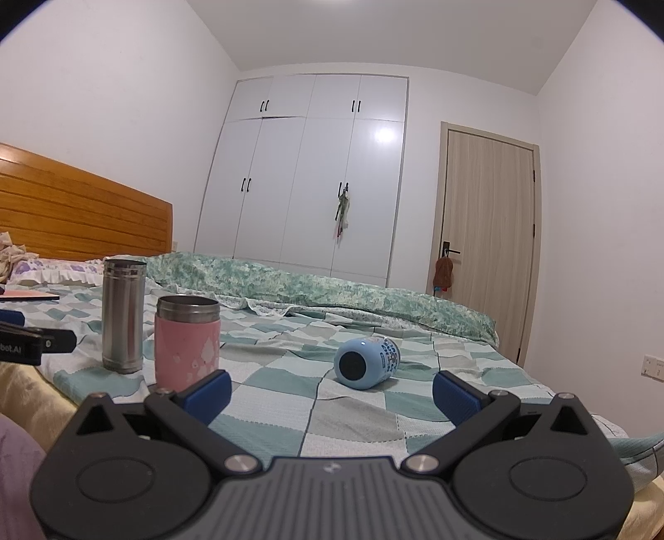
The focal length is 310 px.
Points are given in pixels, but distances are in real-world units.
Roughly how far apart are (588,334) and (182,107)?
336.9 cm

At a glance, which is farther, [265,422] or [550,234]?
[550,234]

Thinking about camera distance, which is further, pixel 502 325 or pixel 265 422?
pixel 502 325

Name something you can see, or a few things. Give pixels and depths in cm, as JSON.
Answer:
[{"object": "pale-blue cup", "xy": [366, 362], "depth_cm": 46.2}]

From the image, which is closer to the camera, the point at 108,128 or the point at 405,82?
the point at 108,128

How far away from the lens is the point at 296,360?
574 mm

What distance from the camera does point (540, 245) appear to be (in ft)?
7.01

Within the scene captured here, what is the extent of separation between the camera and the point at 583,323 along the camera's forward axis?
4.823 feet

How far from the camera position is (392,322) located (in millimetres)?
1099

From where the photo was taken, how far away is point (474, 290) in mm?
2250

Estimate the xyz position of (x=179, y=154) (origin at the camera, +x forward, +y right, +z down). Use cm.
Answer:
(213.7, -130.0, -120.8)

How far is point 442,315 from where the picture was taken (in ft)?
3.76

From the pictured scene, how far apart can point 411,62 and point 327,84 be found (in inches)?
33.03

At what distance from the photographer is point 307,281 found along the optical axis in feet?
4.30

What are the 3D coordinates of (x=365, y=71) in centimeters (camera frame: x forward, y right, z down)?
(234.2, 28.9, -216.8)

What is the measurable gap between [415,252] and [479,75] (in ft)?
6.33

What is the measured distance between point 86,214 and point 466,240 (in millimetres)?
2645

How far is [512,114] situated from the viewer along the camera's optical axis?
212.7 centimetres
